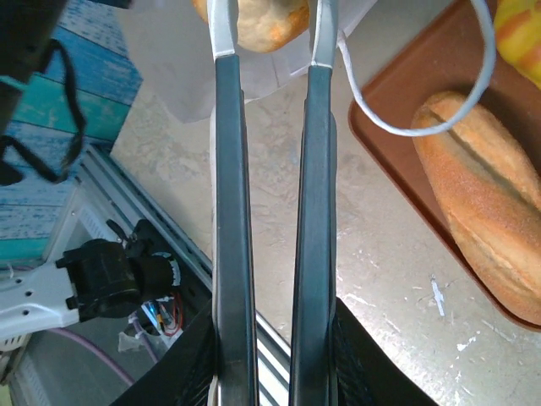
### How far back from the lens is pixel (343, 154)? Reply in plain English.
0.361 meters or so.

### If you stretched a string from pixel (339, 197) straight to pixel (343, 154), how long would it be? Reply in plain English.
Best guess: 0.047 meters.

### Camera-to-pixel (236, 337) range? Reply in plain English.
0.075 meters from the camera.

### Estimate the real-world distance between pixel (447, 41) and pixel (236, 337). Reply in plain English.
My estimate is 0.344 meters.

### What's the distance from my viewpoint to pixel (30, 224)? Reply in plain English.
About 0.635 meters.

### How far does pixel (421, 296) sit from pixel (30, 224)? Reply in plain English.
About 0.691 meters apart.

### Pixel (143, 247) and pixel (421, 296): which one is nearer to the camera? Reply in plain English.
Pixel (421, 296), by the look of it.

